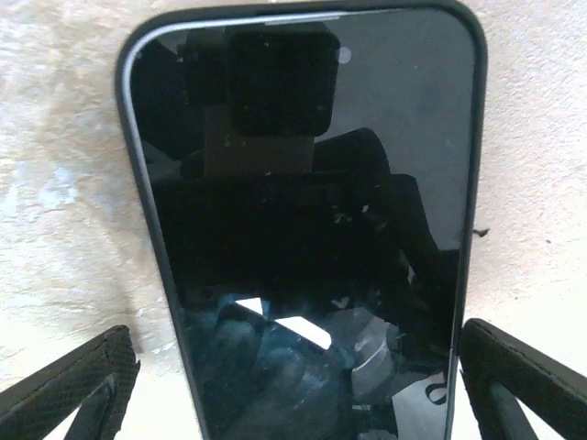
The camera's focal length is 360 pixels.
Quick check: how far is the spot at column 249, row 273 from the phone at column 303, row 229?
1.7 cm.
Tell me the distance from the viewpoint to the phone at column 303, row 229.
a) 2.6 cm
b) 8.5 cm
c) 4.7 cm
b
Judging by depth only, is the spot at column 249, row 120 nearer to the viewer than the spot at column 524, row 206?
a) Yes
b) No
a
Estimate the camera's range to the spot at column 64, row 381.
a) 12.9 cm
b) 24.1 cm
c) 6.9 cm
d) 45.0 cm
c
How far is the spot at column 524, row 206 to the spot at column 500, row 128?
a) 4.6 cm
b) 8.9 cm
c) 1.2 cm
d) 2.3 cm
d
How far is the spot at column 249, row 273 from where the picture was taken?
a) 36.4 cm
b) 8.7 cm
c) 74.4 cm
d) 17.8 cm
b
Can you measure the spot at column 559, row 44 to the spot at column 249, row 120?
a) 7.5 cm
b) 3.8 cm
a
If I'm looking through this camera, how far away is the spot at column 559, row 44?
a) 8.3 cm
b) 4.5 cm
c) 2.4 cm
d) 1.3 cm
a
